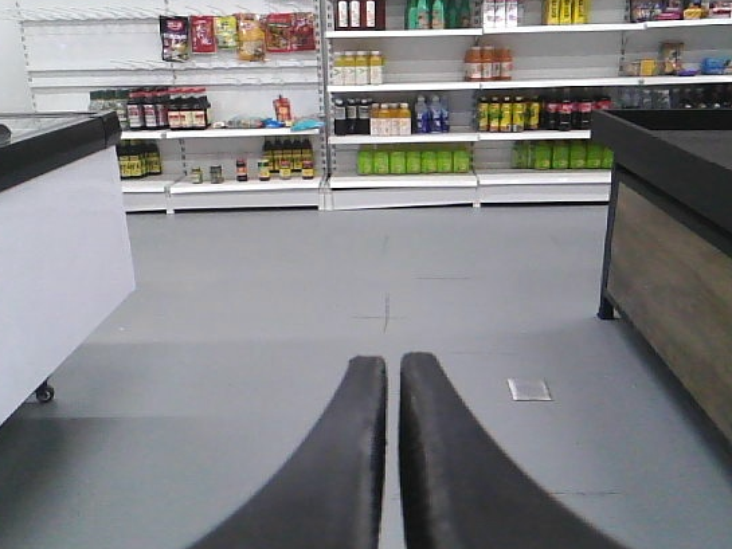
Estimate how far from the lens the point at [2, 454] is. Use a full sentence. The distance between the camera and the point at [2, 454] comes out to 5.8 feet.
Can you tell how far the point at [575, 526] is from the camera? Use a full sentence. The z-distance from the camera to the point at [575, 526] is 0.2 feet.
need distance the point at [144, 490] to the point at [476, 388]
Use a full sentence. From the point at [144, 490] to the point at [476, 388] it is 3.1 feet.
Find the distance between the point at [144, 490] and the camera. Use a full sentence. Seen from the camera, the point at [144, 490] lies at a depth of 5.3 feet.
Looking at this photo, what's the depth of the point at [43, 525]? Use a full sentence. The range from the camera to the point at [43, 525] is 5.0 feet.
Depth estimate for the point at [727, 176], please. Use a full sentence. The picture puts the point at [727, 176] at a depth of 4.1 feet.
